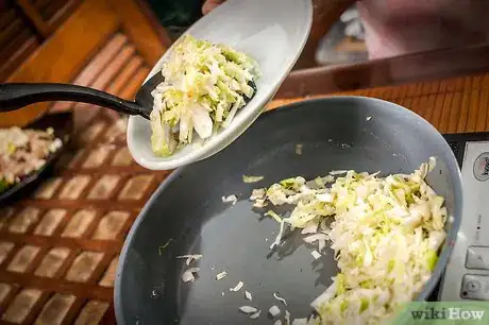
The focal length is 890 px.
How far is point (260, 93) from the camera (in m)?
0.728
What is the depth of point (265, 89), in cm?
72.7
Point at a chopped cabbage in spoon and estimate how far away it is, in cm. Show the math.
Location: (199, 92)
Opposite edges: (152, 148), (235, 50)
Apparent size = √((235 - 152)² + (148 - 50)²) = 128 px
Actual size ≈ 10.5 cm
Distance = focal length × actual size / apparent size = 890 × 10.5 / 128 = 73.0 cm
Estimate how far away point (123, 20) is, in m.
0.949
